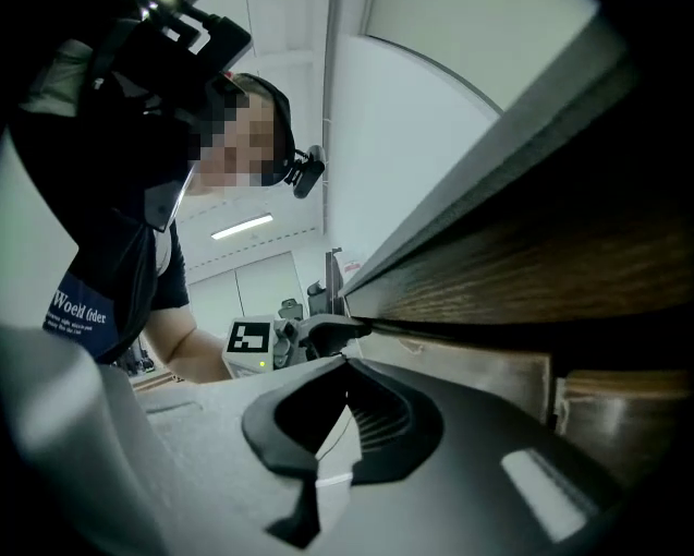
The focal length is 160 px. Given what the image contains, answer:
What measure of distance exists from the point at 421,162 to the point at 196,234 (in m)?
3.951

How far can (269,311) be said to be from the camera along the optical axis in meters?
4.013

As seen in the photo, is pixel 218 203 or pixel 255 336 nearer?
pixel 255 336

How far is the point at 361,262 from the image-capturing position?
1869 mm

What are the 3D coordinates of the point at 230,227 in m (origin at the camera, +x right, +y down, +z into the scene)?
(-2.003, -0.872, 2.415)

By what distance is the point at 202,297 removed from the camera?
3715 mm

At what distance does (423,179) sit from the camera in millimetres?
682

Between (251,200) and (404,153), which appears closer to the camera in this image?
(404,153)

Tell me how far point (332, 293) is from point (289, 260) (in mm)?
2156

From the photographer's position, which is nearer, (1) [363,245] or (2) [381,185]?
(2) [381,185]

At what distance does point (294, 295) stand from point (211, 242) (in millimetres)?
2411

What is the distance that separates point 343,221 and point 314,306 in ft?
4.298

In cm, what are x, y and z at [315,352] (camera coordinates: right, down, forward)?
(-4.7, 11.3, 23.3)

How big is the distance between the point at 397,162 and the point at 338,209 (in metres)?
1.743

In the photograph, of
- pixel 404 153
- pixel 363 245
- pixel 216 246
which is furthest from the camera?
pixel 216 246

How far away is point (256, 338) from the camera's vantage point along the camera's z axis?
0.610ft

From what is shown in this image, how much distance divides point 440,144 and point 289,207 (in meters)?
3.206

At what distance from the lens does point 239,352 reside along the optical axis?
6.50 inches

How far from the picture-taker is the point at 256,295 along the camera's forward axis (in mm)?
4046

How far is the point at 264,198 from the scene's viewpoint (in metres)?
2.495

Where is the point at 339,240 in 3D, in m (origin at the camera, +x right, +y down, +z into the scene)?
(-0.143, -0.708, 3.043)

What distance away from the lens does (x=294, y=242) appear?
434.6 cm

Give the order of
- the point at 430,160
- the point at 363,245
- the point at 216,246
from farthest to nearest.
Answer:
the point at 216,246 → the point at 363,245 → the point at 430,160
